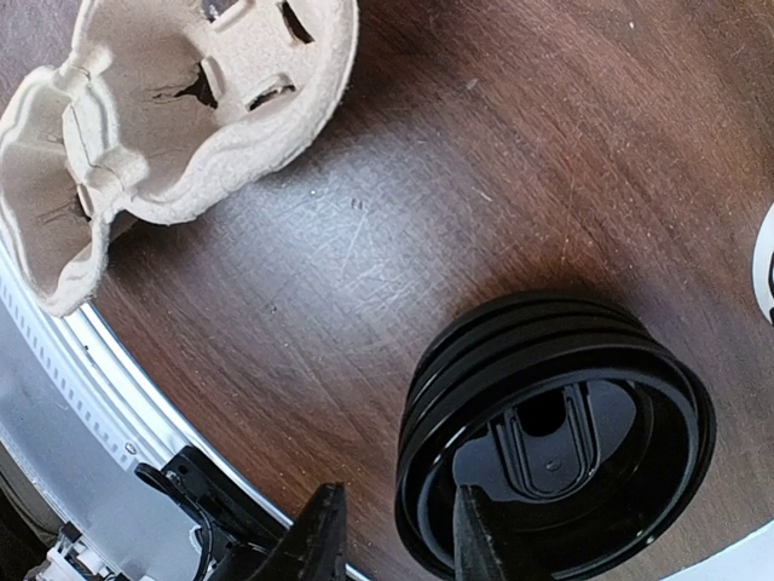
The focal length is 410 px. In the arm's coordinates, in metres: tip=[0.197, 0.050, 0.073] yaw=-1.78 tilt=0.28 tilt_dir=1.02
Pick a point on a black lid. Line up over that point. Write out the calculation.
Black lid: pixel (547, 404)
Going straight down, the gripper lands at: (400, 504)
Gap right in the image ~ 0.034 m
Gap up in the image ~ 0.019 m
Image right, in the arm's axes = (cos(yaw), sin(yaw)) = (cos(-1.78), sin(-1.78)) = (-0.208, -0.978)
Image up, in the arm's axes = (-sin(yaw), cos(yaw)) = (0.978, -0.208)
Move = gap right * image right + gap up * image up = 0.034 * (-0.208, -0.978) + 0.019 * (0.978, -0.208) = (0.012, -0.037) m
Target = tip + move = (0.197, 0.050) + (0.012, -0.037) = (0.209, 0.013) m
Length of the move = sqrt(0.012**2 + (-0.037)**2) = 0.039 m
Lined up before the move (within 0.02 m)? 0.039 >= 0.02, so no
